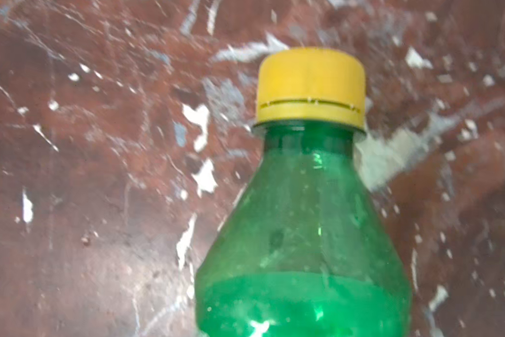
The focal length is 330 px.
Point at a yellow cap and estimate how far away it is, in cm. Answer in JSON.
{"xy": [312, 80], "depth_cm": 8.0}
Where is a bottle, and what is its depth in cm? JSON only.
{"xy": [289, 318], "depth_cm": 6.6}
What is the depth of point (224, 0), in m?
0.129
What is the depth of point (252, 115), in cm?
13.4
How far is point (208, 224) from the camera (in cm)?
14.2
